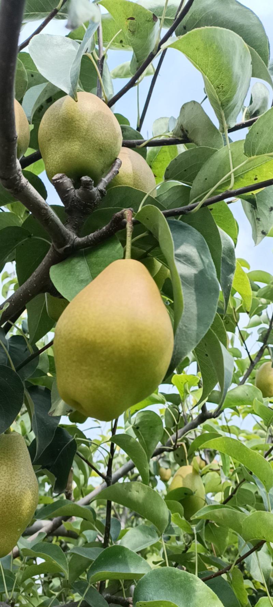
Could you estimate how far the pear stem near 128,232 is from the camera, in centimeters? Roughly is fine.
50 cm
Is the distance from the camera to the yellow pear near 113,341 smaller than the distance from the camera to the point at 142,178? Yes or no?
Yes
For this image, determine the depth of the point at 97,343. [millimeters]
431 mm
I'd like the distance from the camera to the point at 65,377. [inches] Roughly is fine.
18 in
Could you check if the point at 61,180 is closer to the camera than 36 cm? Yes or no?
No
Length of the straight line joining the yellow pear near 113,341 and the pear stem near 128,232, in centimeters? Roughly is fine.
10 cm
